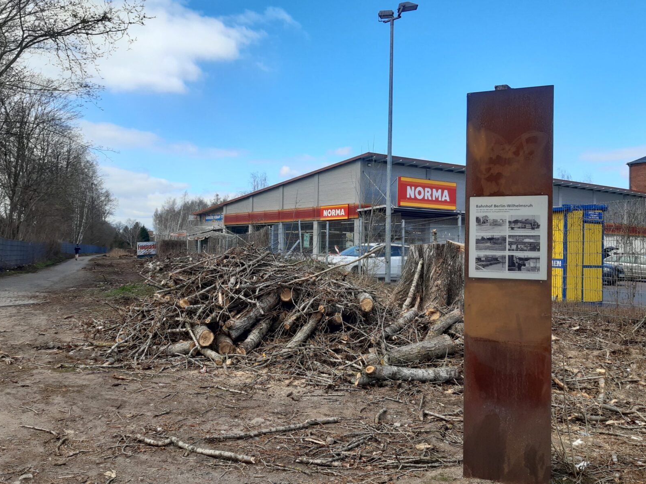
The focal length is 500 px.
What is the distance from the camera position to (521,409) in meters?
3.47

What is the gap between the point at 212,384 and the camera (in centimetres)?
602

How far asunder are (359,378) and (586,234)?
6.98 metres

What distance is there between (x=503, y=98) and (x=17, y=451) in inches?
180

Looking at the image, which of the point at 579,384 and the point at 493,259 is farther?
the point at 579,384

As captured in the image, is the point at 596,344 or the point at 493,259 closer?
the point at 493,259

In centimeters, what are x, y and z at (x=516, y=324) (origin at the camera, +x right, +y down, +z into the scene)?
(132, 56, 348)

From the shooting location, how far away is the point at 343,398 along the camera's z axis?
18.3 ft

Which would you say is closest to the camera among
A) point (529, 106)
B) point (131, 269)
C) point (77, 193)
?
point (529, 106)

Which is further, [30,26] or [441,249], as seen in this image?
[30,26]

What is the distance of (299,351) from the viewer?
7.08m

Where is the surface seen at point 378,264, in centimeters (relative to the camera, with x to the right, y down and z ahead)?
(172, 71, 1564)

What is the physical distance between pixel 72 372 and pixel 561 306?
9066mm

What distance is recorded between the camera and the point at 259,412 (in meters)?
5.03

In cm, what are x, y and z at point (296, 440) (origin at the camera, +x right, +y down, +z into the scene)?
(-23, 171, 430)

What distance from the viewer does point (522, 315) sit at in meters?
3.47

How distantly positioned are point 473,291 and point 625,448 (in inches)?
85.3

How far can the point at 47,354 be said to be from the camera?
7456 millimetres

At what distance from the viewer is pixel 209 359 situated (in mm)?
7051

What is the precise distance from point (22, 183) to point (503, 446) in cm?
3970

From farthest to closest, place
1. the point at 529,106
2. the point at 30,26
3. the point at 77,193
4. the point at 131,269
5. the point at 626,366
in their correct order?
the point at 77,193
the point at 131,269
the point at 30,26
the point at 626,366
the point at 529,106

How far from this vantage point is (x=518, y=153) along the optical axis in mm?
3515

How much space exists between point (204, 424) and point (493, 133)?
353cm
